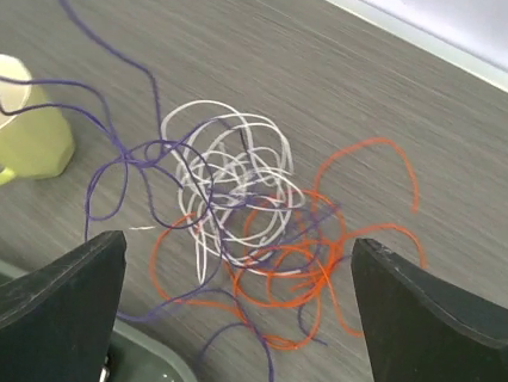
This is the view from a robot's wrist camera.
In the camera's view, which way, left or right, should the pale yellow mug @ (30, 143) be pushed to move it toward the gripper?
right
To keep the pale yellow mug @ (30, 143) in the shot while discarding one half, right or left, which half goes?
right
